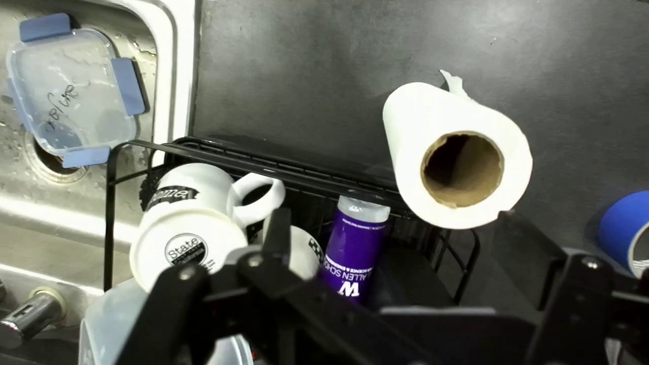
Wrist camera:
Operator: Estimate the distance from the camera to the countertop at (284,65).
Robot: 15.2 inches
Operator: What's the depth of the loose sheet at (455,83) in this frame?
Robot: 14.4 inches
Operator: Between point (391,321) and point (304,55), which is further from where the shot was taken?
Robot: point (304,55)
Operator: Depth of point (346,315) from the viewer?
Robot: 3.3 inches
